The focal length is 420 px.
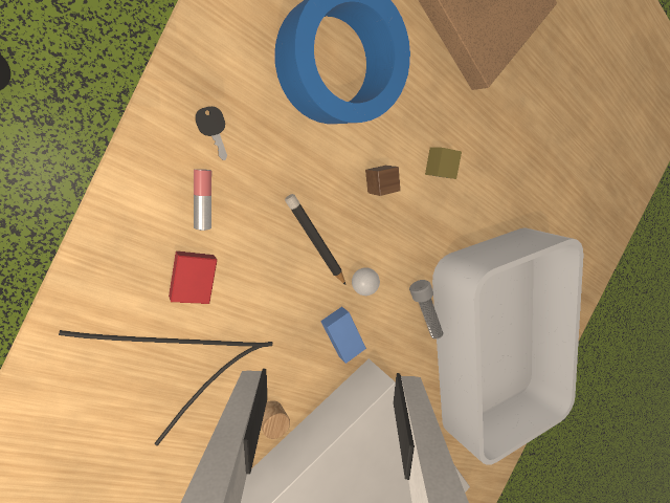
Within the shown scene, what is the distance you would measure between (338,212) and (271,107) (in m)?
0.12

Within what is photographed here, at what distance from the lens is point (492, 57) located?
434 mm

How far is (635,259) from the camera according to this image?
2100 mm

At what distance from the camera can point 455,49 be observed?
0.43m

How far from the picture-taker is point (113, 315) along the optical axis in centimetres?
35.2

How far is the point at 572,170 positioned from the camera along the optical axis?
22.53 inches

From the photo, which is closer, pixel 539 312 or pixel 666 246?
pixel 539 312

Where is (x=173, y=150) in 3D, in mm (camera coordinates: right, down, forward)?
(-132, -83, 342)

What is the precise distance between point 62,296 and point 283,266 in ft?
0.60

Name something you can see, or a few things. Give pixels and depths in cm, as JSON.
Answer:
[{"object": "block", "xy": [193, 278], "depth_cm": 35.7}, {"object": "ball", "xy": [365, 281], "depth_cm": 42.8}, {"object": "battery", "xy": [202, 199], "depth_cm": 34.8}, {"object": "pencil", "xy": [314, 236], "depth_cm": 40.8}, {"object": "key", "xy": [211, 127], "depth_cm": 34.8}]

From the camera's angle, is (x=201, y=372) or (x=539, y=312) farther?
(x=539, y=312)

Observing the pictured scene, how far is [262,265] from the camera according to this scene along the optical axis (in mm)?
401

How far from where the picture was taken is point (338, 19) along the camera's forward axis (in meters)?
0.38

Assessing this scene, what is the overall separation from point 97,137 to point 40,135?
10.9 centimetres

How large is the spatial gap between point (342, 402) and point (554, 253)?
33.2cm

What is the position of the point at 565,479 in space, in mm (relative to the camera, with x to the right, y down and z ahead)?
(1276, 1259, 2315)

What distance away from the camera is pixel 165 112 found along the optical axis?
1.094 ft

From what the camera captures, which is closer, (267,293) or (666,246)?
(267,293)
